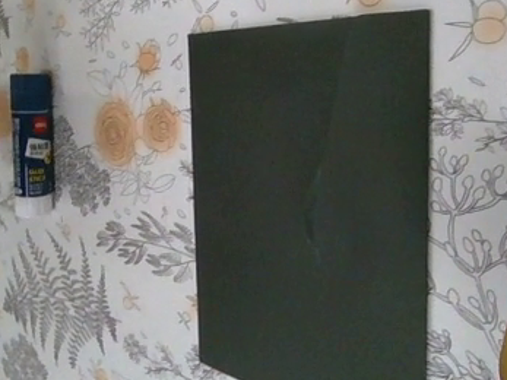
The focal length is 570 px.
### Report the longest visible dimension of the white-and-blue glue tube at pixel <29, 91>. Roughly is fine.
About 10 cm.

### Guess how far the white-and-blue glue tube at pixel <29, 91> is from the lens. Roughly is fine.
It's roughly 38 cm from the lens.

